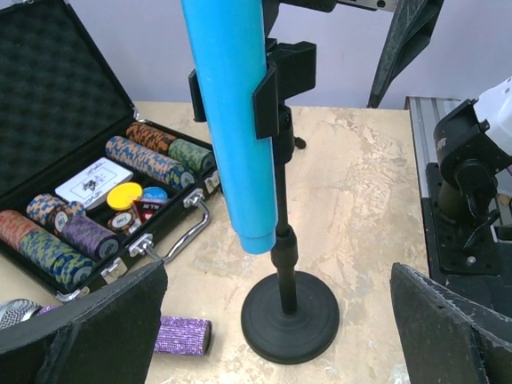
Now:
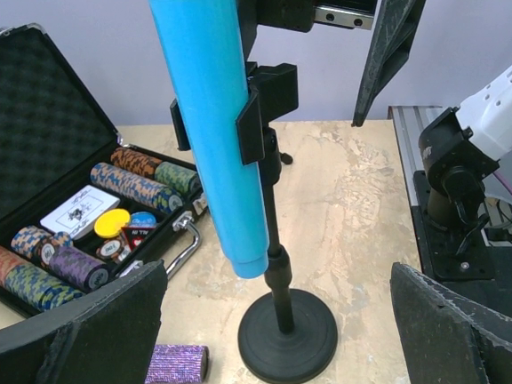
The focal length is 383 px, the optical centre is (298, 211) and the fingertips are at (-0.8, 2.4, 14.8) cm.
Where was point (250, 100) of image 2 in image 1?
[268, 75]
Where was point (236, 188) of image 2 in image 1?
[249, 162]
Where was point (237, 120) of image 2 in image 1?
[254, 93]
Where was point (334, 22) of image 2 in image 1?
[357, 3]
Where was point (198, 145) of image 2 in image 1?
[214, 117]
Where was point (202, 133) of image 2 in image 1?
[218, 105]
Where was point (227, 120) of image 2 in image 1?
[243, 93]
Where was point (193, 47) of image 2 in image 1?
[215, 16]
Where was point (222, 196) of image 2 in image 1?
[234, 171]
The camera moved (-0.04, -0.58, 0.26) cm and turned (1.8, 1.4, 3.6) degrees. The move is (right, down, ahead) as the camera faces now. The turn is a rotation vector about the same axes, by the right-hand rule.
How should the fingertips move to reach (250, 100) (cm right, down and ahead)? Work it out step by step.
In image 1: (268, 75)
Lens distortion: small
Corrected for the turn = (268, 75) rotated by (-1.8, -1.4, -3.6) degrees = (251, 90)
Disparity in y = 90 - 100 = -10 px
Pixels from centre = 90 - 211 = -121 px
Depth = (focal length * move down - pixels from centre * move ahead) / disparity = (383 * (-0.58) - (-121) * 0.26) / (-10) = (-222.14 - (-31.46)) / (-10) = -190.68 / (-10) = 19.1 cm
Right of the camera = (x - centre x) * depth / focal length = (250 - 298) * 19.1 / 383 = -2.4 cm
Down from the camera = (y - centre y) * depth / focal length = (100 - 211) * 19.1 / 383 = -5.5 cm
Offset = (right, down, depth) - fingertips = (-2.4, -5.5, 19.1) - (-0.8, 2.4, 14.8) = (-1.6, -7.9, 4.3) cm
Between the fingers? no
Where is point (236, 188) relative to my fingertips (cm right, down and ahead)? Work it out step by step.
In image 1: (249, 162)
Lens distortion: small
Corrected for the turn = (249, 162) rotated by (-1.8, -1.4, -3.6) degrees = (237, 177)
Disparity in y = 177 - 188 = -11 px
Pixels from centre = 177 - 211 = -34 px
Depth = (focal length * move down - pixels from centre * move ahead) / disparity = (383 * (-0.58) - (-34) * 0.26) / (-11) = (-222.14 - (-8.84)) / (-11) = -213.3 / (-11) = 19.4 cm
Right of the camera = (x - centre x) * depth / focal length = (236 - 298) * 19.4 / 383 = -3.1 cm
Down from the camera = (y - centre y) * depth / focal length = (188 - 211) * 19.4 / 383 = -1.2 cm
Offset = (right, down, depth) - fingertips = (-3.1, -1.2, 19.4) - (-0.8, 2.4, 14.8) = (-2.3, -3.6, 4.6) cm
Between the fingers? no
